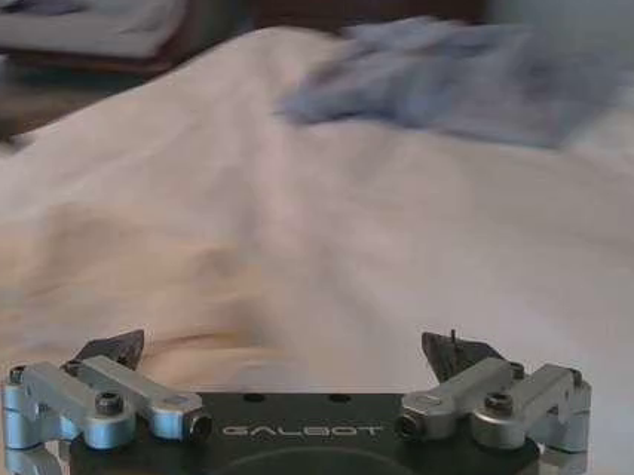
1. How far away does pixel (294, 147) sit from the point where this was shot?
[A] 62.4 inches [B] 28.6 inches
B
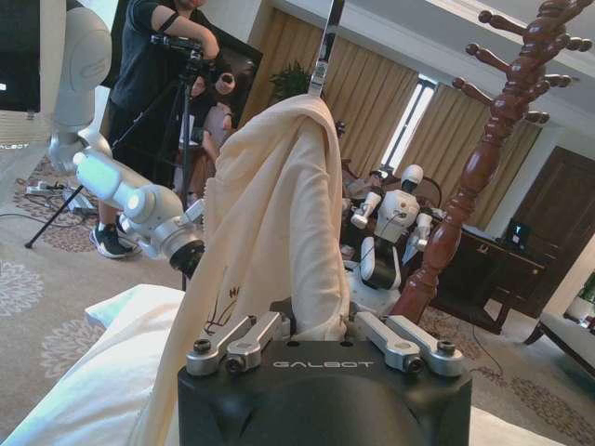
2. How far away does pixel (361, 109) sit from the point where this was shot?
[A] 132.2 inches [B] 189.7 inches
B
